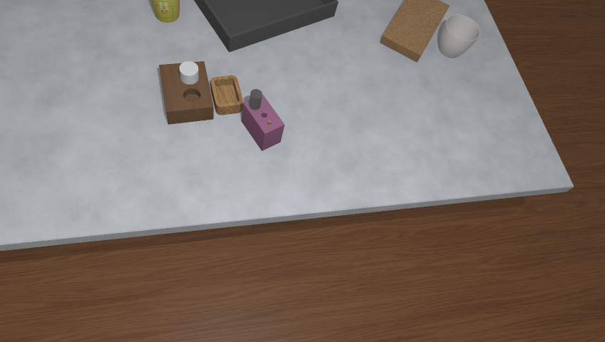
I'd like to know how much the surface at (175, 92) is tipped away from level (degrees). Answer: Approximately 0°.
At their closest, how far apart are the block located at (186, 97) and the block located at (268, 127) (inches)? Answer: Approximately 2 inches.
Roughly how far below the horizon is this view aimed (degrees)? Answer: Approximately 60°.
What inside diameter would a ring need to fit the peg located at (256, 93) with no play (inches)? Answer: Approximately 1 inch.
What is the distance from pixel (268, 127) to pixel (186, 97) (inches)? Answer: Approximately 7 inches.
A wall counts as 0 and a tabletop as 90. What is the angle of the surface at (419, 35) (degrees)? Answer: Approximately 82°.
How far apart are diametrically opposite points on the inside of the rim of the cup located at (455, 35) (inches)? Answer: Approximately 3 inches.
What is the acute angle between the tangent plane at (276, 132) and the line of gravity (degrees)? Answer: Approximately 1°.
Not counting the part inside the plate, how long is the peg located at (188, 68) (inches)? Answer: Approximately 1 inch.
